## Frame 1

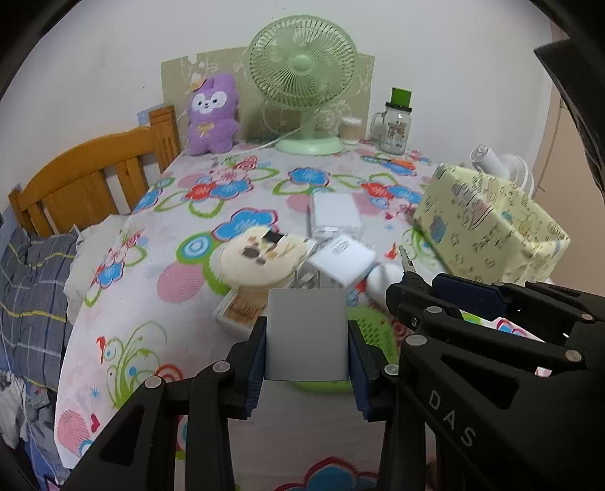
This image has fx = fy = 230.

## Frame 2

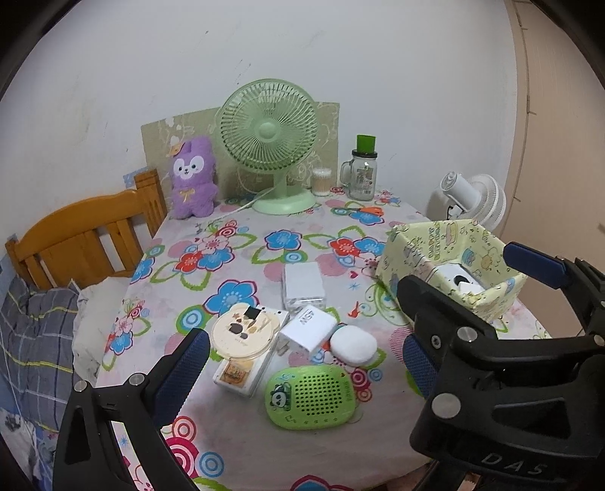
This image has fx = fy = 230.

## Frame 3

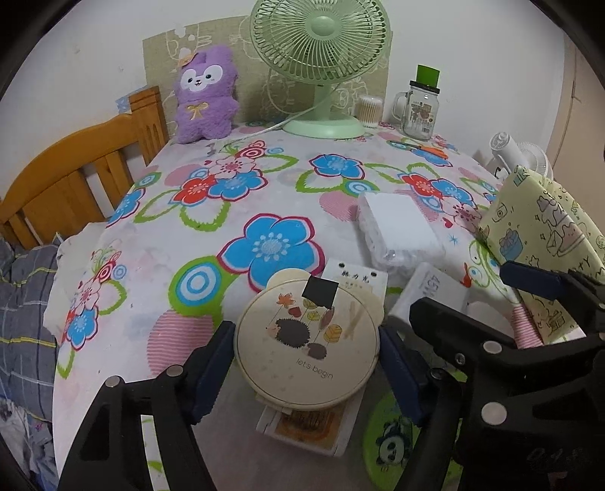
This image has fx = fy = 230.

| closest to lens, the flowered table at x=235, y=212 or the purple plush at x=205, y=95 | flowered table |
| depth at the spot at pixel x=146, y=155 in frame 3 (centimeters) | 42 |
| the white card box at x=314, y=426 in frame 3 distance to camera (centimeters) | 9 |
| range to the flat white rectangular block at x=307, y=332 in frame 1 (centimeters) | 10 |
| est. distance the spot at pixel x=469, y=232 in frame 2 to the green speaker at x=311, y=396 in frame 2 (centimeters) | 37 |
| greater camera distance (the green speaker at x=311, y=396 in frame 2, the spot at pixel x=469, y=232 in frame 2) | spot at pixel x=469, y=232 in frame 2 |
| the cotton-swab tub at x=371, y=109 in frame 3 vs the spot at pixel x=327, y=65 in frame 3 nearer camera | spot at pixel x=327, y=65 in frame 3 |
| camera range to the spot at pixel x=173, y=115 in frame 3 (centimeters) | 40 |
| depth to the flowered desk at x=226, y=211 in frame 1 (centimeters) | 31 |
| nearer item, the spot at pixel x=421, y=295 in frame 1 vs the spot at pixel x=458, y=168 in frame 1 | spot at pixel x=421, y=295 in frame 1 |
